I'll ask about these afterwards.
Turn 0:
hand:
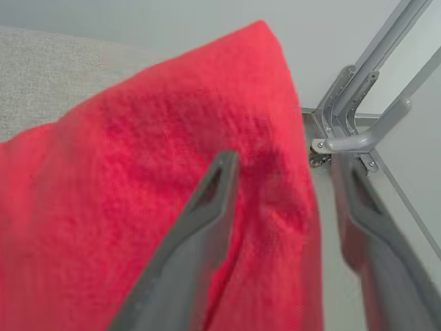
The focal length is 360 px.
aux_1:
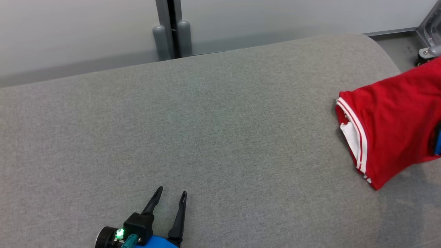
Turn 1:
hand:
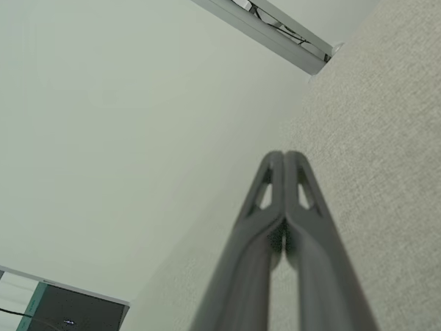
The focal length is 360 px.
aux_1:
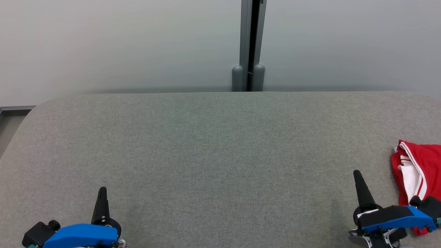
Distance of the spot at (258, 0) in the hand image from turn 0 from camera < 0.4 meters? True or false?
False.

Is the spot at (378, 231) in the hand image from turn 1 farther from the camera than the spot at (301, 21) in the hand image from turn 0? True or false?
False.

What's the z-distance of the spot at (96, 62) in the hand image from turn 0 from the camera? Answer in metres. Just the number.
0.363

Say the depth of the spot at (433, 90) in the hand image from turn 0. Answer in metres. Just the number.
0.803

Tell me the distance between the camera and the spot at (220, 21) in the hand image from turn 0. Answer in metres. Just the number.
0.697

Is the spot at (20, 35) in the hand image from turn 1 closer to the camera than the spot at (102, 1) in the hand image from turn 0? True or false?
False.

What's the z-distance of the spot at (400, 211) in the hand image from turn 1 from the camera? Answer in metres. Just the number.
0.182

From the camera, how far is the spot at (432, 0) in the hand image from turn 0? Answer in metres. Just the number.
0.799

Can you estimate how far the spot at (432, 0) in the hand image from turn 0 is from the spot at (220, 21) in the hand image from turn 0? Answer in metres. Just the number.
0.545

